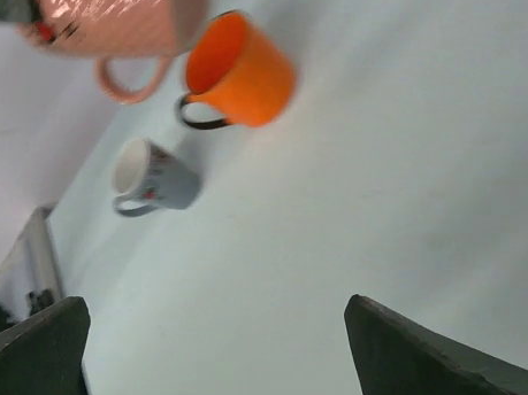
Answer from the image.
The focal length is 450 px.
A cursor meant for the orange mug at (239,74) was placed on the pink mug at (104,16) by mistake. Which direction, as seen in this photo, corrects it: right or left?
right
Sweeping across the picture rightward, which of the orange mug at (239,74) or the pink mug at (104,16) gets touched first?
the pink mug
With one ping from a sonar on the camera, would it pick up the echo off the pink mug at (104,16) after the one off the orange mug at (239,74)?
no
